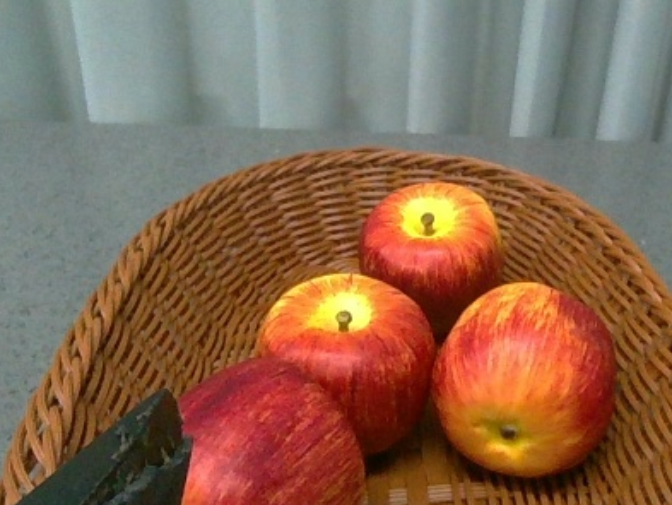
Which way should I jog the tool to line it up with the red apple at (346, 327), left or right?
Left.
how much further forward from the jaw tips to the red apple at (346, 327)
I need it in centimetres. No need to be exact.
13 cm.
